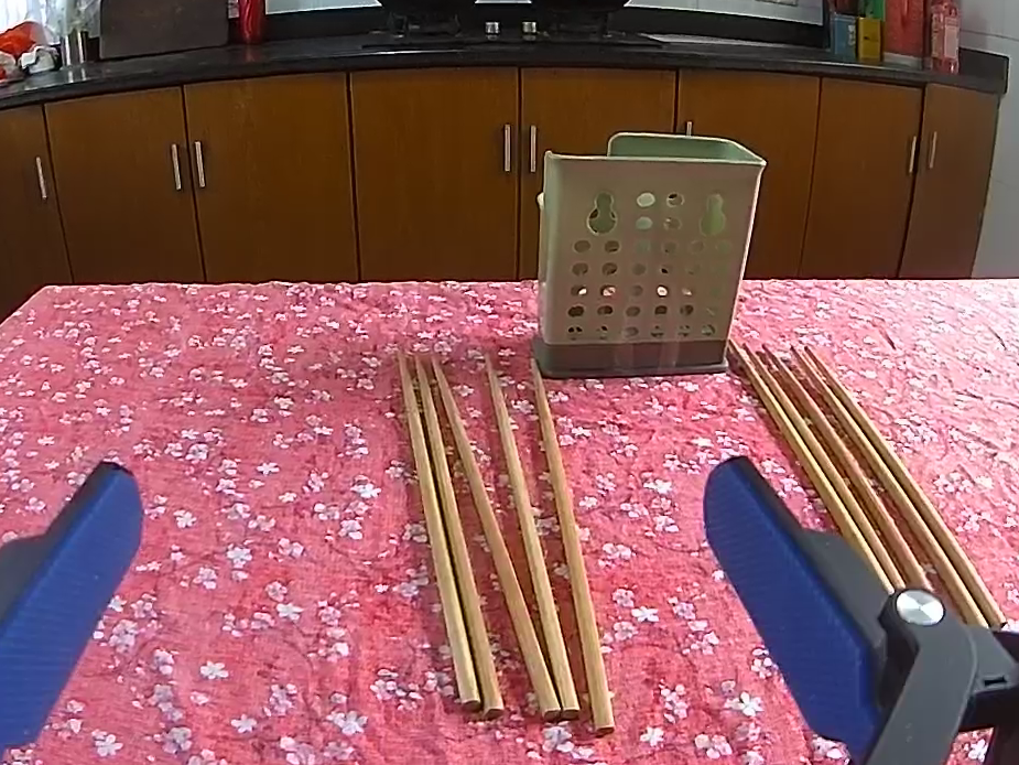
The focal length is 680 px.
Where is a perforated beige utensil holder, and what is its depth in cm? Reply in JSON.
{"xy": [647, 230], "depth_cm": 38.5}
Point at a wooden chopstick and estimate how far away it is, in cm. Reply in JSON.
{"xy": [549, 429], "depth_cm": 36.6}
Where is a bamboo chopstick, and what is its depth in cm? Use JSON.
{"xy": [463, 444], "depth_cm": 35.7}
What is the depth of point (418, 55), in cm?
143.1
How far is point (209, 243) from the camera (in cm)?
157.8
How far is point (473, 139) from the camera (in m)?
1.512
